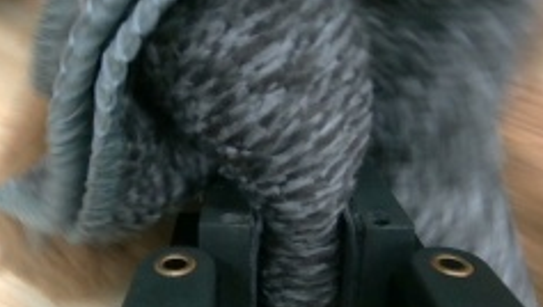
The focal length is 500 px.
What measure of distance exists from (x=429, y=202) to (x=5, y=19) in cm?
15.0

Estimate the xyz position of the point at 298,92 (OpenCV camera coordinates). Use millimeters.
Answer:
(4, -9, 77)

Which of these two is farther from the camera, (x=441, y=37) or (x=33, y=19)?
(x=33, y=19)

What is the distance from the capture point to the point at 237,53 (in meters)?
0.074

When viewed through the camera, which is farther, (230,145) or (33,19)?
(33,19)

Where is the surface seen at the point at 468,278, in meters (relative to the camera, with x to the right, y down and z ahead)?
(0.027, 0.017, 0.069)

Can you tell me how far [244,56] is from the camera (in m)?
0.074

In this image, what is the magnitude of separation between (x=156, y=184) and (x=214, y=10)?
33mm

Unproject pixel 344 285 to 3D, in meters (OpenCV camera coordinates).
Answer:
(0.012, 0.022, 0.082)

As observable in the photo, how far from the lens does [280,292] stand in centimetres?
8.5

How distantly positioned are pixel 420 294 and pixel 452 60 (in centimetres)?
4.3

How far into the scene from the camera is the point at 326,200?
82mm

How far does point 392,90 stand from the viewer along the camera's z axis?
92 mm

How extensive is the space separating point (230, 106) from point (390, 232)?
0.031 m

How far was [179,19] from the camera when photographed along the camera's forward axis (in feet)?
0.239

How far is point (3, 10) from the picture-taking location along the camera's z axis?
0.550 ft

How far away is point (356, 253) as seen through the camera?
0.258 ft

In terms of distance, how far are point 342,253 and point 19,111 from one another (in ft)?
0.395

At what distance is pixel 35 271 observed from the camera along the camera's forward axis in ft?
0.423
